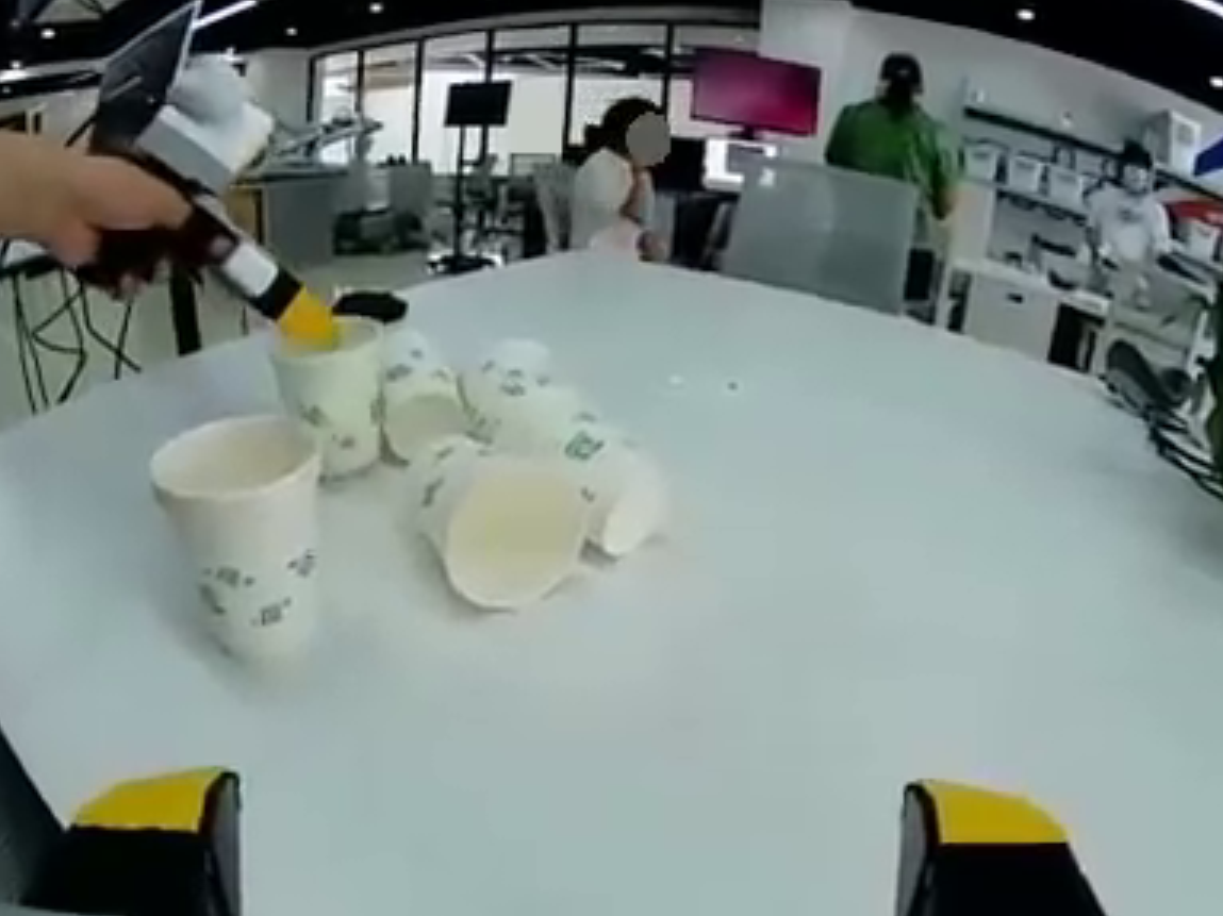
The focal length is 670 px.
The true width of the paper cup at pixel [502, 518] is 0.079 metres.
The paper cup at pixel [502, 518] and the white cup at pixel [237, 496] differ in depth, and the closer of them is the white cup.
